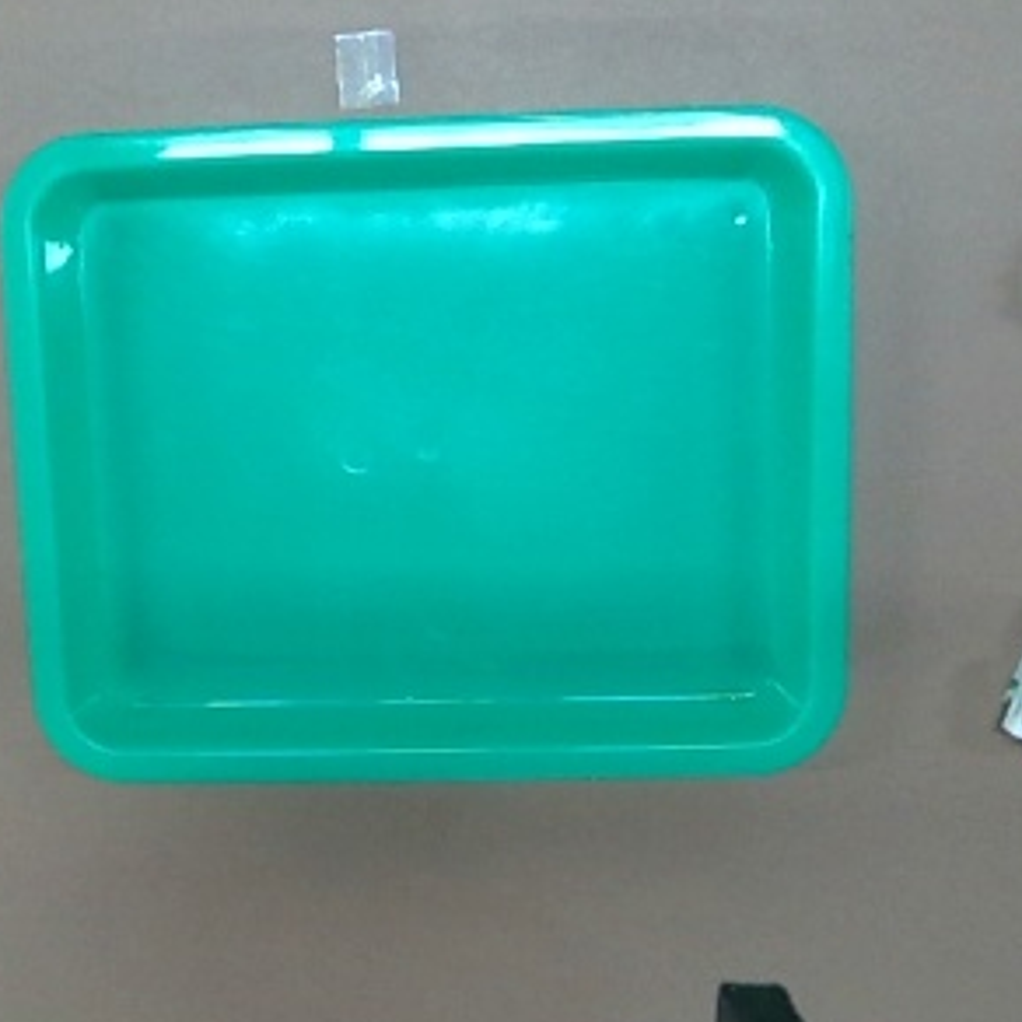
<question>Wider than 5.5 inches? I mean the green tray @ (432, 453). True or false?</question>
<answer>True.</answer>
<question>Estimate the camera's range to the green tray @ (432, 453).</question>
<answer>About 574 millimeters.</answer>
